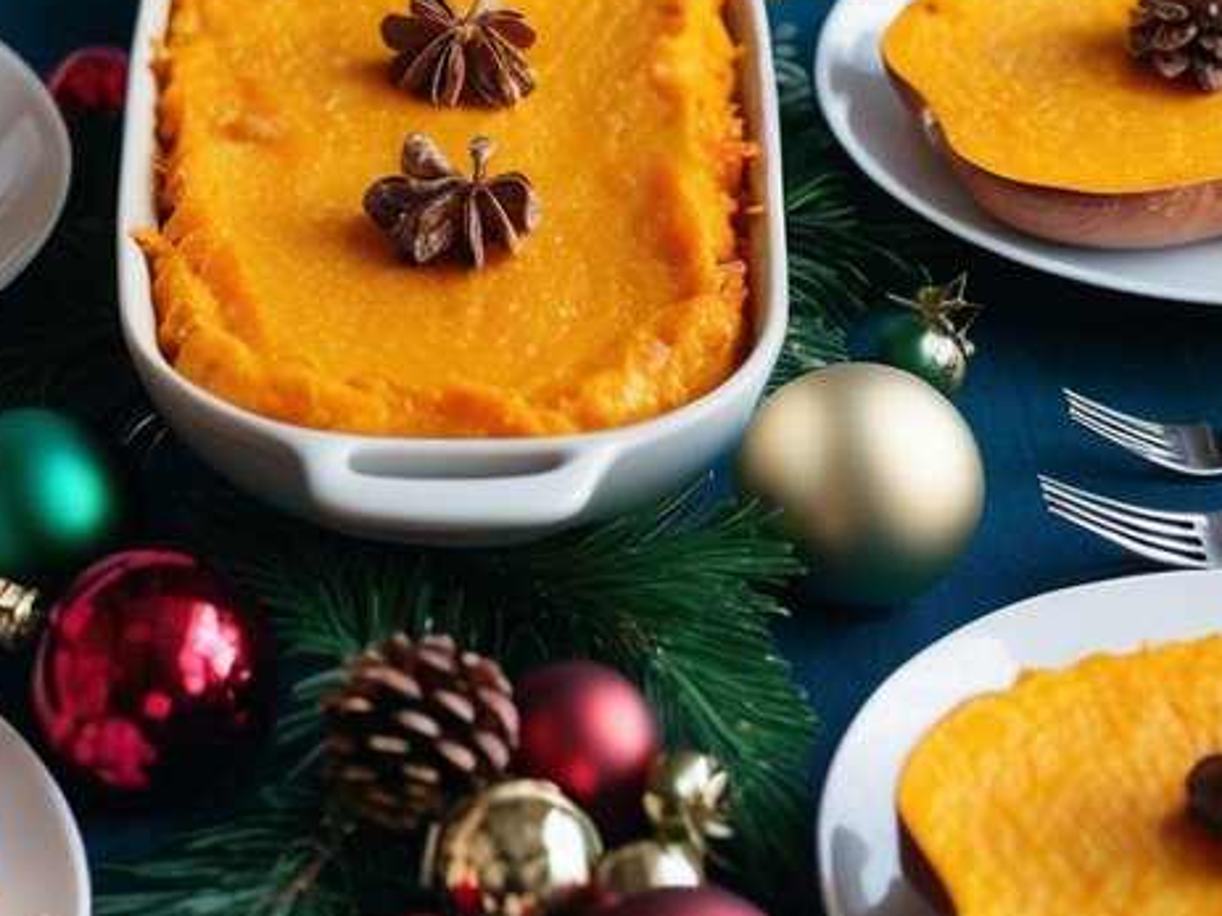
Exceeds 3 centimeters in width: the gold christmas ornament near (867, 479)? yes
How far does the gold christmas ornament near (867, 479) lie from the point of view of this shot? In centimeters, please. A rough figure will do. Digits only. 149
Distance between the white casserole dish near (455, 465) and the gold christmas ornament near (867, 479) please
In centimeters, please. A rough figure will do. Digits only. 14
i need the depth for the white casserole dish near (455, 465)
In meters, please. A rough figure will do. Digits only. 1.46
